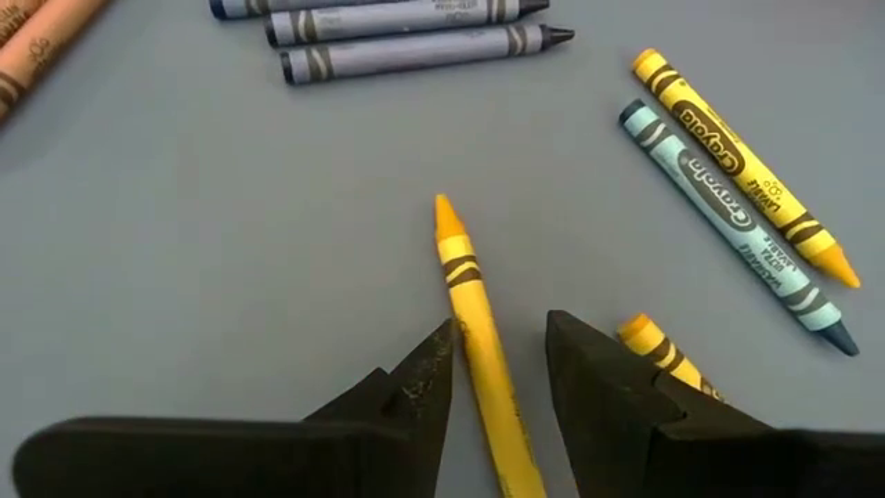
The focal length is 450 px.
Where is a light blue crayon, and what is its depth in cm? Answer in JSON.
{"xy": [733, 208], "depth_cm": 12.4}
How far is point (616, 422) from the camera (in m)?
0.068
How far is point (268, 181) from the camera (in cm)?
11.6
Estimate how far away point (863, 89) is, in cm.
15.7
